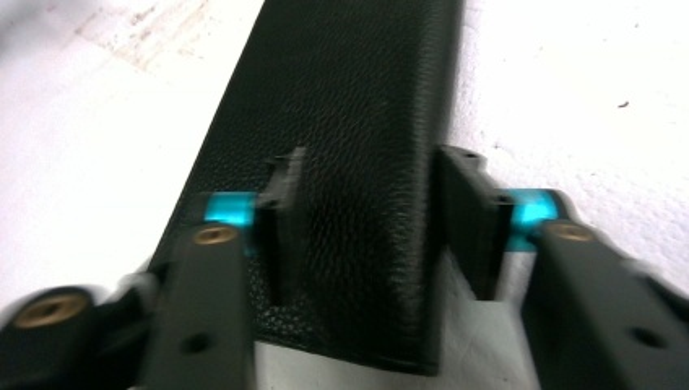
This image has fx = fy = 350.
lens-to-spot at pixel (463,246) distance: 8 centimeters
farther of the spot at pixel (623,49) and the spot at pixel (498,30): The spot at pixel (498,30)
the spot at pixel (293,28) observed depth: 16 centimeters
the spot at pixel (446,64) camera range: 12 centimeters
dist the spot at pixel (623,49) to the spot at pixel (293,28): 13 centimeters
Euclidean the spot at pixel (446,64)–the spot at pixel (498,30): 4 centimeters
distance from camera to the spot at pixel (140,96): 21 centimeters
